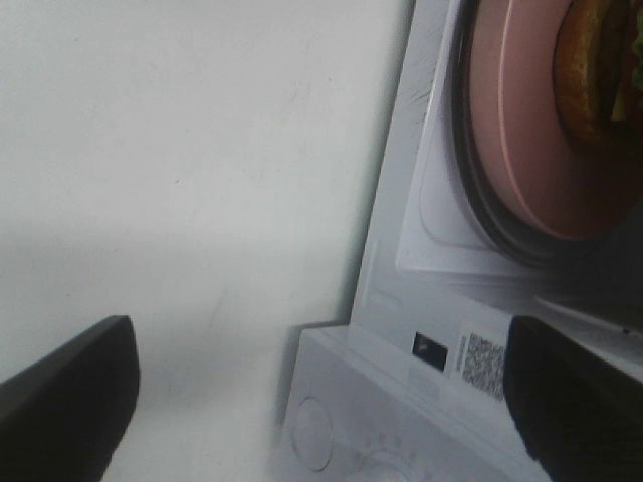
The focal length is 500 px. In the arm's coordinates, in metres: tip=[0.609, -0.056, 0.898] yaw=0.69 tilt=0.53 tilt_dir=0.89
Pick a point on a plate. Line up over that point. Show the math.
Plate: pixel (522, 121)
Going straight down, the gripper lands at: (158, 213)
Gap right in the image ≈ 0.188 m
Gap up in the image ≈ 0.044 m
Image right, in the arm's axes = (cos(yaw), sin(yaw)) = (cos(0.69), sin(0.69)) = (0.771, 0.637)
Image up, in the arm's axes = (-sin(yaw), cos(yaw)) = (-0.637, 0.771)
Move = gap right × image right + gap up × image up = 0.188 × (0.771, 0.637) + 0.044 × (-0.637, 0.771) = (0.117, 0.154) m
Target = tip + move = (0.609, -0.056) + (0.117, 0.154) = (0.726, 0.098) m
Length of the move = √(0.117² + 0.154²) = 0.193 m
Lined up to begin with (within 0.02 m)? 0.193 ≥ 0.02, so no
